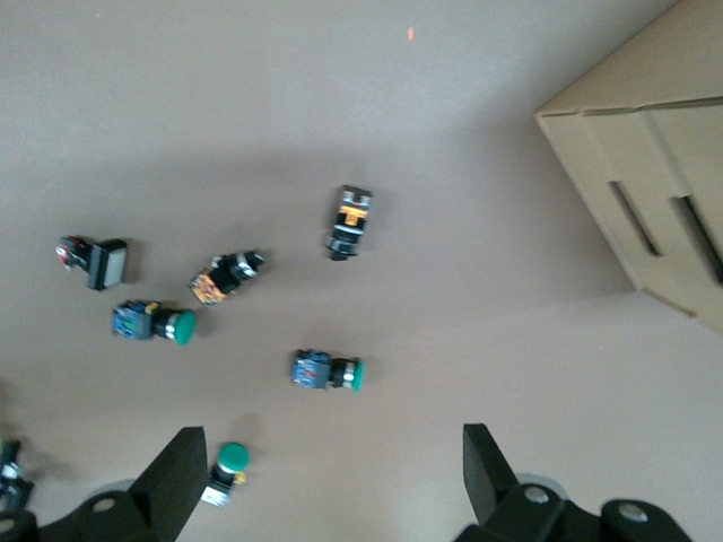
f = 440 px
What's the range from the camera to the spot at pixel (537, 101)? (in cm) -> ~43.6 cm.
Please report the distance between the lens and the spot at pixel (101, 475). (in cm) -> ~55.9 cm.
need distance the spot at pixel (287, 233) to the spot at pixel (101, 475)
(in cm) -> ~40.9 cm.
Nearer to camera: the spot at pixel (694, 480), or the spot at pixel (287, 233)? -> The spot at pixel (287, 233).
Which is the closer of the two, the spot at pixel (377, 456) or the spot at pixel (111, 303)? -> The spot at pixel (111, 303).
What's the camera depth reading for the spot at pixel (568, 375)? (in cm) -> ~53.7 cm.
